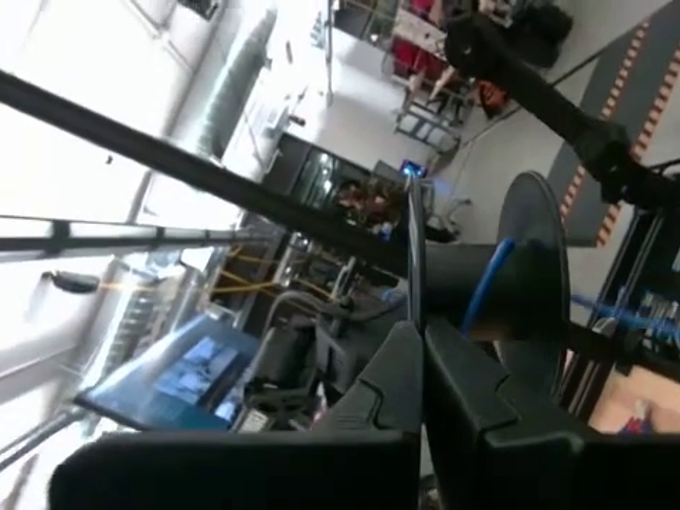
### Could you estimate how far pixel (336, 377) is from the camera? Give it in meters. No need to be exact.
Approximately 0.36 meters

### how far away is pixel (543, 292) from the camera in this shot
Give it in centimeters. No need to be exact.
Approximately 11 centimeters

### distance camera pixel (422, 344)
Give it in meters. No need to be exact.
Approximately 0.09 meters

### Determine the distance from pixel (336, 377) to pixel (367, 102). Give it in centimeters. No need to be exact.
Approximately 591 centimeters

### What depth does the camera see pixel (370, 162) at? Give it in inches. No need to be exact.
Approximately 229 inches

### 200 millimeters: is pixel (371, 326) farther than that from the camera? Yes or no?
Yes

